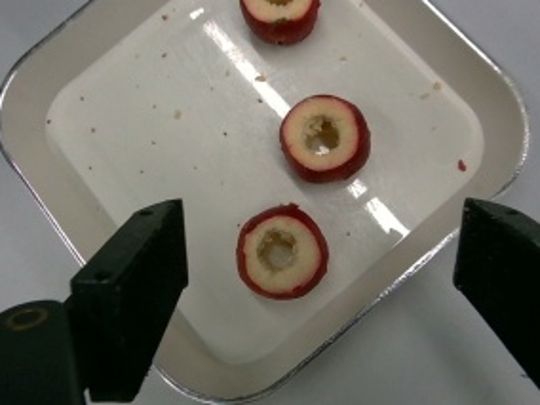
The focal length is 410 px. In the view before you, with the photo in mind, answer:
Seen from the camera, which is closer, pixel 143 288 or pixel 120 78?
pixel 143 288

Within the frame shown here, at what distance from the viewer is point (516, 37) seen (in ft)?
0.502

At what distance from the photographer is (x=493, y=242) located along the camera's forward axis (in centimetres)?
8.4

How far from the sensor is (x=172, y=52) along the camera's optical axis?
0.167 meters

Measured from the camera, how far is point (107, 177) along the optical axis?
0.536 feet

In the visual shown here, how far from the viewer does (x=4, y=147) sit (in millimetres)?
152

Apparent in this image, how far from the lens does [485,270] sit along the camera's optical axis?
0.087 metres

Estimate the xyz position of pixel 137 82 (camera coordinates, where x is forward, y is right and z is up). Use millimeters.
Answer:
(167, -53, 48)

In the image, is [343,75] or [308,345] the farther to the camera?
[343,75]

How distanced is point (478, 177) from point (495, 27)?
62 mm

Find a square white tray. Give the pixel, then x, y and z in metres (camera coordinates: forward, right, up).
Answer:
(16,92), at (0.159, -0.096, 0.042)

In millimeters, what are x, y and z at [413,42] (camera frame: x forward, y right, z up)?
(152, 54, 60)

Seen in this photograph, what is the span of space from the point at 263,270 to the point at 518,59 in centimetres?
12.4

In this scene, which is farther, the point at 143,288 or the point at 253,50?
the point at 253,50

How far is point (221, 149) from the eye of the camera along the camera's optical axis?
159 millimetres

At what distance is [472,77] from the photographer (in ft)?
0.461

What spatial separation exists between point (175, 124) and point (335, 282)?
8.6cm

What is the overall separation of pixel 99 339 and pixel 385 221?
10.6 centimetres
